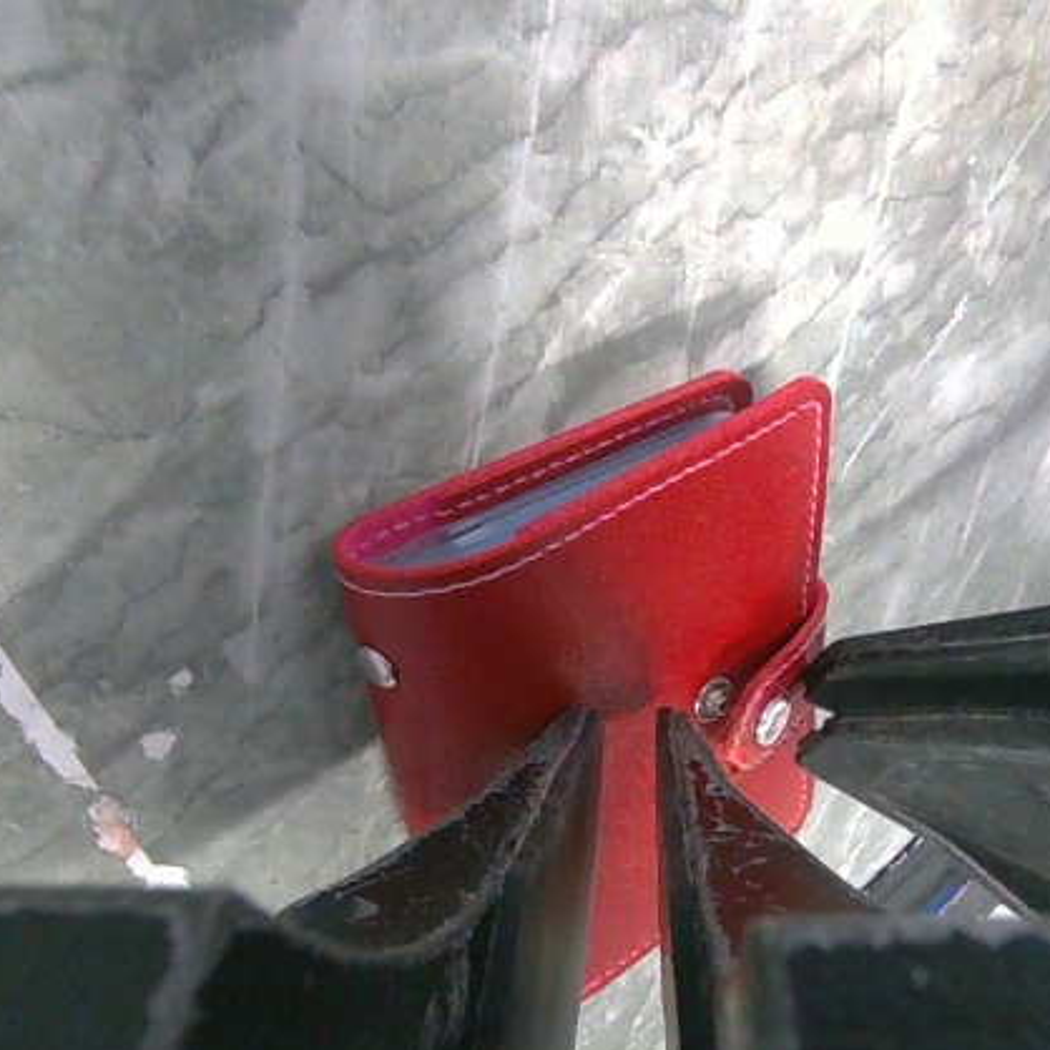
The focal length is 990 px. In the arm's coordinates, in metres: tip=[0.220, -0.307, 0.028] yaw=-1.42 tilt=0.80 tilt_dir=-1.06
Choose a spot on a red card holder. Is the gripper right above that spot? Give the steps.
Red card holder: at (669, 584)
Where the gripper would land: (641, 712)
Gap right in the picture ≈ 0.005 m
Gap up in the picture ≈ 0.022 m
Picture right, in the arm's axes = (cos(yaw), sin(yaw)) = (cos(-1.42), sin(-1.42)) = (0.150, -0.989)
Picture up, in the arm's axes = (-sin(yaw), cos(yaw)) = (0.989, 0.150)
Move = gap right × picture right + gap up × picture up = 0.005 × (0.150, -0.989) + 0.022 × (0.989, 0.150) = (0.023, -0.002) m
Goal = tip + move = (0.220, -0.307) + (0.023, -0.002) = (0.243, -0.309) m
Length of the move = √(0.023² + (-0.002)²) = 0.023 m
Lined up (within 0.02 m)? 0.023 ≥ 0.02, so no
